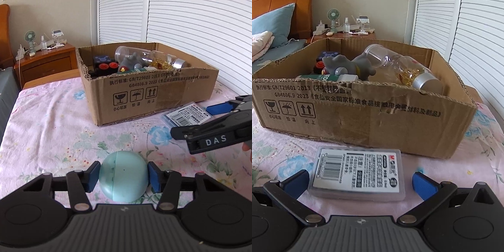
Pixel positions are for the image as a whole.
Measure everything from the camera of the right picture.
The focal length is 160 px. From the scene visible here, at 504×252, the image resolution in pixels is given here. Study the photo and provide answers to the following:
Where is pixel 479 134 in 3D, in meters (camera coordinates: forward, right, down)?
(0.217, 0.162, 0.011)

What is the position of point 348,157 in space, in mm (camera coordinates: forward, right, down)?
(156, -29, 31)

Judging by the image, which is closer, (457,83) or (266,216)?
(266,216)

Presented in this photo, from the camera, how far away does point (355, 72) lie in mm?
214

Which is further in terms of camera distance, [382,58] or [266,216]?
[382,58]

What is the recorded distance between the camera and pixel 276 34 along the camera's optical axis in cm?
81.0

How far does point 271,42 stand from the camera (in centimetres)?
78.5

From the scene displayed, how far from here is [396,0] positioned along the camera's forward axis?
3.450 feet

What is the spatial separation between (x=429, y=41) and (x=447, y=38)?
0.275m

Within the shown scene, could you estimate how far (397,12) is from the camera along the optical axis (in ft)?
3.711

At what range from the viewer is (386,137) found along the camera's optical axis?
16.1cm

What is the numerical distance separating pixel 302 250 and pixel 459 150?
0.667 ft

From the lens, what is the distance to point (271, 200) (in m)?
0.064

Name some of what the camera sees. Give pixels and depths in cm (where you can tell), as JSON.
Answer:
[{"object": "clear plastic case", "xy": [358, 173]}, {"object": "grey toy", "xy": [345, 67], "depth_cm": 20.3}]

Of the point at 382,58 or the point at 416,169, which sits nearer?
the point at 416,169

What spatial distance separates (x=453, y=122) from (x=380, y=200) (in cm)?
9.7

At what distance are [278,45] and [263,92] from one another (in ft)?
3.417

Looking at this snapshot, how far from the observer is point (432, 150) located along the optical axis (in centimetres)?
16.4
